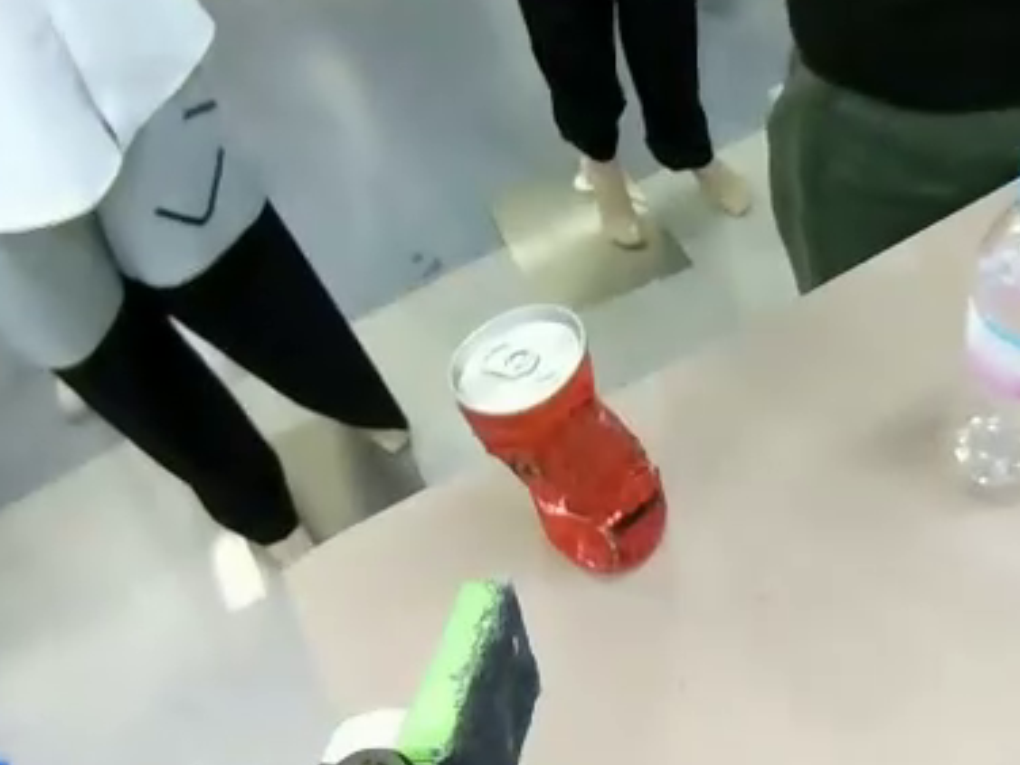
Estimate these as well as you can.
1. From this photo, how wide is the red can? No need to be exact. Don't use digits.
Forty-two millimetres.
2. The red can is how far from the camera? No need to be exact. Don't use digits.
Three hundred thirty-six millimetres.
